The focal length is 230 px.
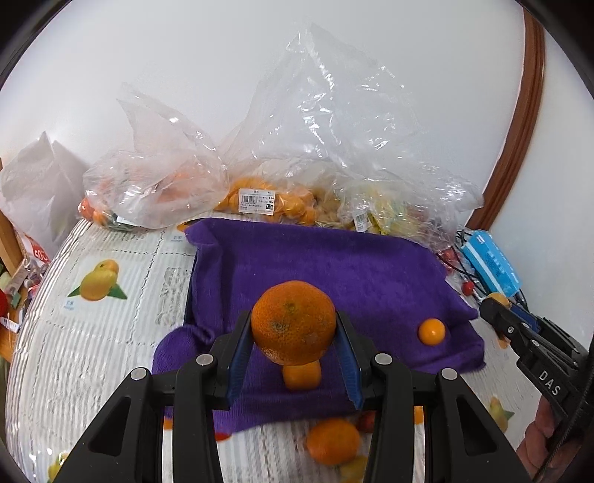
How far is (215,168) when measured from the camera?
8.40 inches

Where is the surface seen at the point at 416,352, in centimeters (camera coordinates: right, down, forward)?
(14.3, 10.8, 22.0)

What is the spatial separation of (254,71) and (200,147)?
0.22 m

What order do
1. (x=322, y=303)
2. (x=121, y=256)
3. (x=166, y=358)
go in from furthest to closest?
(x=121, y=256) → (x=166, y=358) → (x=322, y=303)

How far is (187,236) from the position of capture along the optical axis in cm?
23.3

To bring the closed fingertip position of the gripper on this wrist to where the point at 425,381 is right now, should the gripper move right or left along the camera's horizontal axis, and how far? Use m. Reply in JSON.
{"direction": "right", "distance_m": 0.048}

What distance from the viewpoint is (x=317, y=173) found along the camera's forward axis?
1.021ft

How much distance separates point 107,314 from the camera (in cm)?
17.4

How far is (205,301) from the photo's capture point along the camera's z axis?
0.19 meters

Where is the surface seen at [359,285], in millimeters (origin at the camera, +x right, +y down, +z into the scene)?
(85, 35, 281)

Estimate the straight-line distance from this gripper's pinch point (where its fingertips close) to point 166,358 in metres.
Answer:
0.10

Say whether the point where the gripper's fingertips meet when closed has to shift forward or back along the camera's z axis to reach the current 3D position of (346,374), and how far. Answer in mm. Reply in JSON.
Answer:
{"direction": "back", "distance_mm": 51}

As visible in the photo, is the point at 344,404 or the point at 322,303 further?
the point at 344,404

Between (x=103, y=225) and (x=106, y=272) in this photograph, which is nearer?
(x=106, y=272)

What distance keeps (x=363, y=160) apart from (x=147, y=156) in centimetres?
22.1

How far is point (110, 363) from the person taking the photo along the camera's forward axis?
142mm

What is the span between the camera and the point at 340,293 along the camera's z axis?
10.41 inches

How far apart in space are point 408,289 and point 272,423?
9.83 inches

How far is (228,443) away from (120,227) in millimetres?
287

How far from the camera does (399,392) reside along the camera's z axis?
0.183 feet

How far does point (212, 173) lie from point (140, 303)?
0.514ft

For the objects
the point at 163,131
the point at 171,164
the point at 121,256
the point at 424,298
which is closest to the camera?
the point at 163,131

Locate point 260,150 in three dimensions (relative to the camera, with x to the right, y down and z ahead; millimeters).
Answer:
(-30, -99, 191)

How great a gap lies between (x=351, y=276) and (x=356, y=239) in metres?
0.06

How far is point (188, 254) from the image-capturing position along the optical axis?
0.26 m

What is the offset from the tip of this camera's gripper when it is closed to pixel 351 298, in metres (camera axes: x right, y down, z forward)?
(0.069, 0.013, 0.131)
